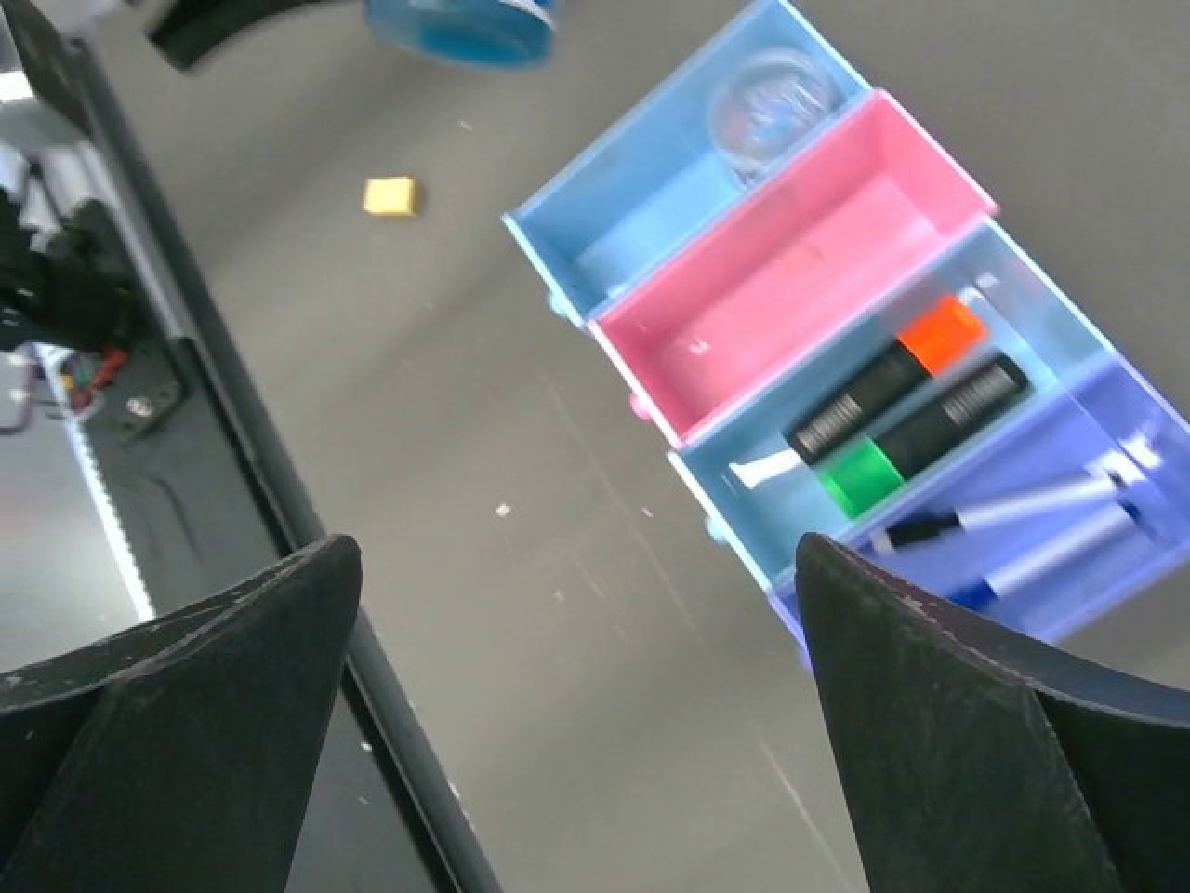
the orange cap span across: 3 centimeters
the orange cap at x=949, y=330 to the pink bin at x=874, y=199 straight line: 8 centimeters
